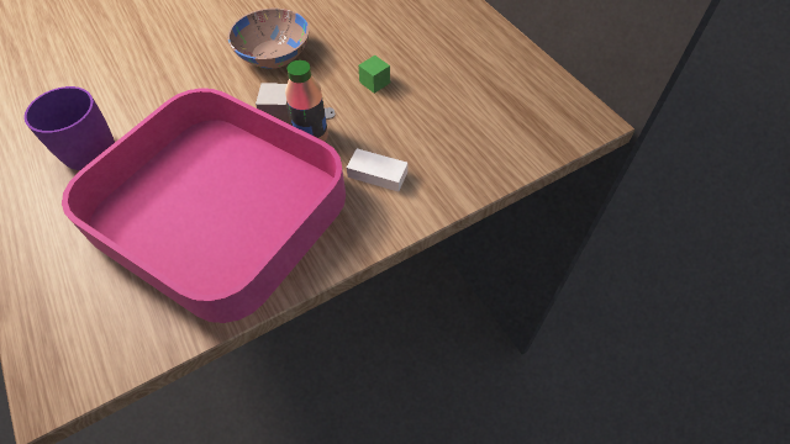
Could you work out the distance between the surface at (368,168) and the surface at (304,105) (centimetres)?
12
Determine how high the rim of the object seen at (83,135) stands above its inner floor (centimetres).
8
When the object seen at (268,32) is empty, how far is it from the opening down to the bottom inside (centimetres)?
4
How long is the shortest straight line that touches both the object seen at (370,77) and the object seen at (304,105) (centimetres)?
10
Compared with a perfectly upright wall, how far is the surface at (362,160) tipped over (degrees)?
90
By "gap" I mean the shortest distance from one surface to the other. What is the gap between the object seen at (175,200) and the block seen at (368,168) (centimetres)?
1
